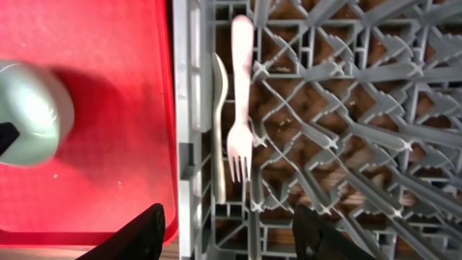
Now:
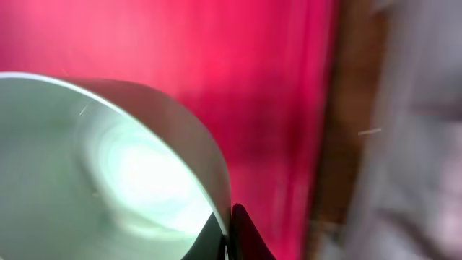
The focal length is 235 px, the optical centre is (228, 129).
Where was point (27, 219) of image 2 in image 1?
out of view
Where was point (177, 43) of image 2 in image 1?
[90, 11]
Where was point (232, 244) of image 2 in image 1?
on the gripper
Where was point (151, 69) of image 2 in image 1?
[76, 29]
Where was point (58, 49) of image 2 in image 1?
[14, 23]
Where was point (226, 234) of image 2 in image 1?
on the gripper
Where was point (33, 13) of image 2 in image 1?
out of view
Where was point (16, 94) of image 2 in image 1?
out of view
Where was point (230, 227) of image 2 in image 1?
on the gripper
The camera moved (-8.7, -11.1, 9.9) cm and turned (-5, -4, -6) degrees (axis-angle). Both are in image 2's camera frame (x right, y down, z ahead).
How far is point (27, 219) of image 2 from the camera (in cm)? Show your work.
In image 1: out of view, so can't triangulate
Depth by eye ~ 10.7 cm
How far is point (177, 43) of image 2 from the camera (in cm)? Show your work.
In image 1: (90, 11)
Lens distortion: small
Without the rotation = (90, 11) rotated by (5, 4, 6) degrees = (119, -24)
Parallax in y = -24 - 43 = -67 px
Pixels from centre = -24 - 129 = -153 px
Depth = (focal length * move down - pixels from centre * move ahead) / parallax = (235 * (-11.1) - (-153) * 9.9) / (-67) = (-2608.5 - (-1514.7)) / (-67) = -1093.8 / (-67) = 16.3 cm
